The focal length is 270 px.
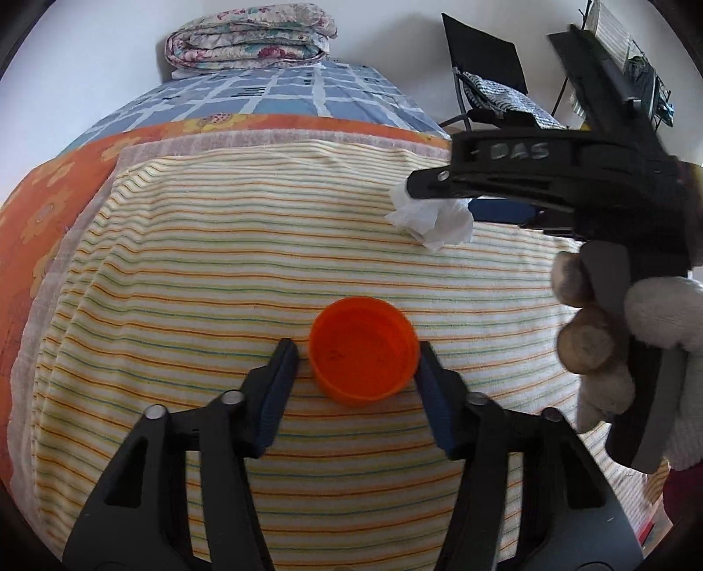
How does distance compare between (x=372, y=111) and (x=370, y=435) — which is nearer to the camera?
(x=370, y=435)

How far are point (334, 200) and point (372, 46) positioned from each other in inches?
60.46

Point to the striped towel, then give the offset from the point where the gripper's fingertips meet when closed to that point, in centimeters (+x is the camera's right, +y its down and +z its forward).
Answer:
(220, 264), offset (-7.6, -4.2, 1.2)

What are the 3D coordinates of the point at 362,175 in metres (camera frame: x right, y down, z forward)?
(0.008, -0.087, 0.223)

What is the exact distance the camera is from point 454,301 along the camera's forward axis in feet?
0.51

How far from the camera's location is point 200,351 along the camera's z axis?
110 mm

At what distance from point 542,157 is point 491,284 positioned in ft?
0.39

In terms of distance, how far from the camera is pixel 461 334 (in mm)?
142

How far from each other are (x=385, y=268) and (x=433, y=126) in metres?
0.45

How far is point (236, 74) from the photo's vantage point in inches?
28.13

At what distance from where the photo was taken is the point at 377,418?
10.7cm

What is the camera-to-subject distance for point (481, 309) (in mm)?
156

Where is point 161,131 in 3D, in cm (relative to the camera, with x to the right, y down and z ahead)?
(-28.9, -22.0, 28.7)

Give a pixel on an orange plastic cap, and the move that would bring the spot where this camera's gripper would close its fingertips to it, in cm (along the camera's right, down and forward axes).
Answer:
[364,349], offset (0.5, -0.3, -1.4)

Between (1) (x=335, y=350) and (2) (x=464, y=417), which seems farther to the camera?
(1) (x=335, y=350)

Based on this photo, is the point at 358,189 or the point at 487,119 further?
the point at 487,119

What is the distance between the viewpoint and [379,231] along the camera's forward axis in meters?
0.18

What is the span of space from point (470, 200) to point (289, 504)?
0.728ft

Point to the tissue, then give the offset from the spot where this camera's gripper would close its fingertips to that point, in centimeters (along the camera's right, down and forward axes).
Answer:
(433, 222), offset (5.3, -7.1, 4.1)

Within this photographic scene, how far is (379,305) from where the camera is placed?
0.12 meters
